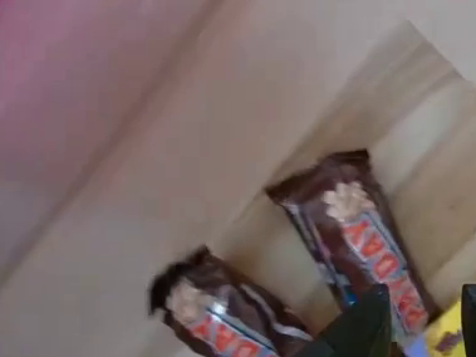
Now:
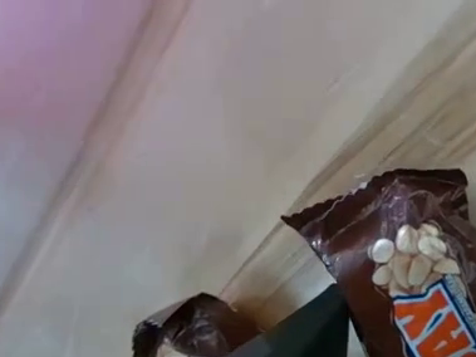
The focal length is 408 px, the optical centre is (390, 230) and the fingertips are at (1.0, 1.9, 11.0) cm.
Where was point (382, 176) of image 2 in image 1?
[325, 157]
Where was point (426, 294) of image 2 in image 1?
[359, 220]
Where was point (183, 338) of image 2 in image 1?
[196, 276]
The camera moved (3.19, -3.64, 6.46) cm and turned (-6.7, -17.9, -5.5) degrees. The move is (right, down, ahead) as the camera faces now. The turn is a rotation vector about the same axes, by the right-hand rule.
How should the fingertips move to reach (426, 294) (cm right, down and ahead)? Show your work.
Match in image 1: (359, 220)
Lens distortion: small
Without the rotation = (359, 220) rotated by (6.7, 17.9, 5.5) degrees = (492, 174)
Disparity in y = 174 − 294 = -120 px
Pixels from centre = 174 − 230 = -56 px
Depth = (focal length × move down − pixels from centre × move ahead) / disparity = (408 × (-3.64) − (-56) × 6.46) / (-120) = (-1485.12 − (-361.76)) / (-120) = -1123.36 / (-120) = 9.4 cm
Right of the camera = (x − centre x) × depth / focal length = (426 − 390) × 9.4 / 408 = 0.8 cm
Down from the camera = (y − centre y) × depth / focal length = (294 − 230) × 9.4 / 408 = 1.5 cm
From the fingertips = (right, down, depth) − fingertips = (0.8, 1.5, 9.4) − (1.0, 1.9, 11.0) = (-0.2, -0.4, -1.6) cm
Between the fingers? yes
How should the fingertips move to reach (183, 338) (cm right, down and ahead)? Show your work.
Match in image 1: (196, 276)
Lens distortion: small
Without the rotation = (196, 276) rotated by (6.7, 17.9, 5.5) degrees = (336, 215)
Disparity in x = 336 − 183 = 153 px
Pixels from centre = 336 − 390 = -54 px
Depth = (focal length × move right − pixels from centre × move ahead) / disparity = (408 × 3.19 − (-54) × 6.46) / 153 = (1301.52 − (-348.84)) / 153 = 1650.36 / 153 = 10.8 cm
Right of the camera = (x − centre x) × depth / focal length = (183 − 390) × 10.8 / 408 = -5.5 cm
Down from the camera = (y − centre y) × depth / focal length = (338 − 230) × 10.8 / 408 = 2.9 cm
From the fingertips = (right, down, depth) − fingertips = (-5.5, 2.9, 10.8) − (1.0, 1.9, 11.0) = (-6.5, 1.0, -0.2) cm
Between the fingers? no
